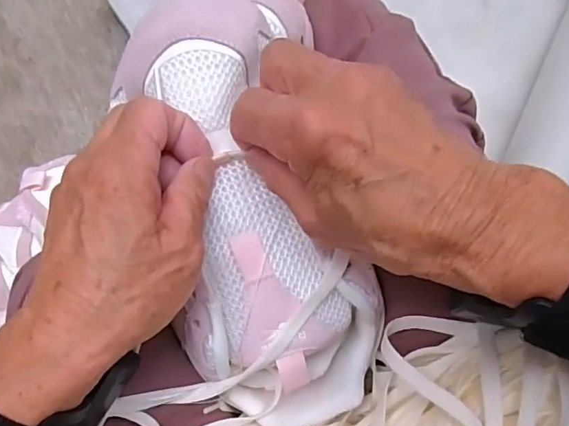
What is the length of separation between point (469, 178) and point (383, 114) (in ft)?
0.13

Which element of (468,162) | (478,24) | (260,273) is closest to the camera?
(468,162)

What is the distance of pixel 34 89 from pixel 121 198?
1.875 ft

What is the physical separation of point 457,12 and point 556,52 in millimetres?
124

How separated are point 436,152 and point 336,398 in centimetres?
16.5

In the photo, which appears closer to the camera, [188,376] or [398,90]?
[398,90]

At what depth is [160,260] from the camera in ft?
0.63

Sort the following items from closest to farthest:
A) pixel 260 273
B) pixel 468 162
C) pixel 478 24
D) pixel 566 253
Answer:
pixel 566 253, pixel 468 162, pixel 260 273, pixel 478 24

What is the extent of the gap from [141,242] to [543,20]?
601mm

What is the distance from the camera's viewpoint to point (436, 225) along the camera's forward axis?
0.592ft

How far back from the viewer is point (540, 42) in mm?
614

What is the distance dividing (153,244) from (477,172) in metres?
0.13

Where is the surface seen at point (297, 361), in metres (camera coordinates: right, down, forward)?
(0.007, 0.079, 0.251)

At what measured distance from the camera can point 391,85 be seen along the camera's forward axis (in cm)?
19.4

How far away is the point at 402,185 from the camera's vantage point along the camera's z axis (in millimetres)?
181

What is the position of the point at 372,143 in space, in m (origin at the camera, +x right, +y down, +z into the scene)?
(0.031, -0.024, 0.180)

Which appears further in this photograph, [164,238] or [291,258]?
[291,258]

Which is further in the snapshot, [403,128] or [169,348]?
[169,348]

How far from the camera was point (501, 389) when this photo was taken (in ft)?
0.73

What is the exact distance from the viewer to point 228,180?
0.25 meters

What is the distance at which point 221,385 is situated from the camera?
0.26m

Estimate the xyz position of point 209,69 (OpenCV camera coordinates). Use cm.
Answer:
(-3.7, -6.8, 24.9)

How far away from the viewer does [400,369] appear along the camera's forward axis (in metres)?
0.24
